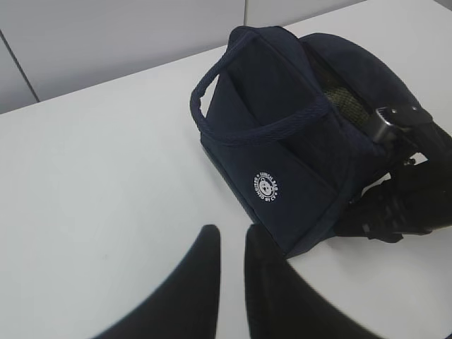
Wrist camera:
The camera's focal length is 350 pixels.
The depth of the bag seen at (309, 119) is 10.8 in.
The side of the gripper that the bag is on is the right.
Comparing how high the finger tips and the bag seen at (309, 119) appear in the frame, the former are lower.
